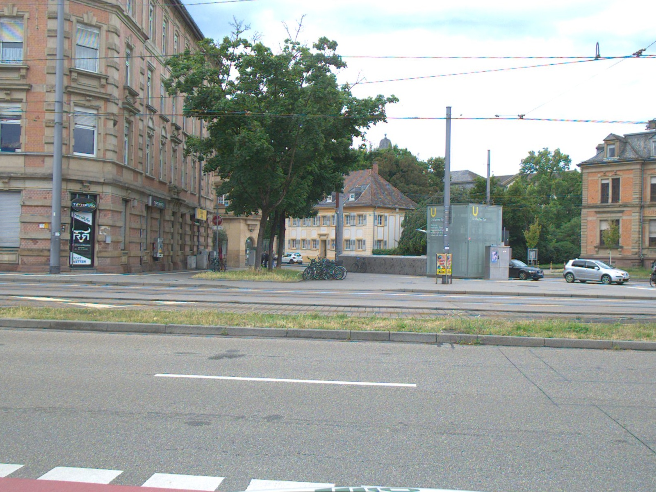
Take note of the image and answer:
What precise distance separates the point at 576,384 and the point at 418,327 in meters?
3.72

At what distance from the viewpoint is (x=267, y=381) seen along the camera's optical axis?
732 cm

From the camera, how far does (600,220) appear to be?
69568 mm

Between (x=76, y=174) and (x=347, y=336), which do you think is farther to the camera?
(x=76, y=174)

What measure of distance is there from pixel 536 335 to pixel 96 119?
24.7 metres

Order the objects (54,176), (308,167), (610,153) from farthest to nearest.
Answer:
(610,153) → (308,167) → (54,176)

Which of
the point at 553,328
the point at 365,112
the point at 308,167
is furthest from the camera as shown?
the point at 308,167

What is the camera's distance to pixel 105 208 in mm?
29846

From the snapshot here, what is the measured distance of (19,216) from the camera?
28.8m

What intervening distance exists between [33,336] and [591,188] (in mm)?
68499

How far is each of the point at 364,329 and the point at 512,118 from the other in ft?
40.9

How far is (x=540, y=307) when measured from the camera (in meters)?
17.9

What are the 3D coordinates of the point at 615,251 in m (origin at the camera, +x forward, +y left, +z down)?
(68.16, -29.66, 0.53)

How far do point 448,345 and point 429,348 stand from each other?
1.55 feet

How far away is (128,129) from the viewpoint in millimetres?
32871

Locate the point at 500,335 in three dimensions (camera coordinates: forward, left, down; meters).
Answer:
(10.05, -2.63, 1.29)

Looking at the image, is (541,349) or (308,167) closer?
(541,349)

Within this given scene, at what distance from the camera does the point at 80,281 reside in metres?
25.5

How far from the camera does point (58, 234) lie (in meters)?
27.6

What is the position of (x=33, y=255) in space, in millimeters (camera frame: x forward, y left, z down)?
(28377, 12567, 389)

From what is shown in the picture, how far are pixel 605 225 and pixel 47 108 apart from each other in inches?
2285

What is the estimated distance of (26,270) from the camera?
2833 cm
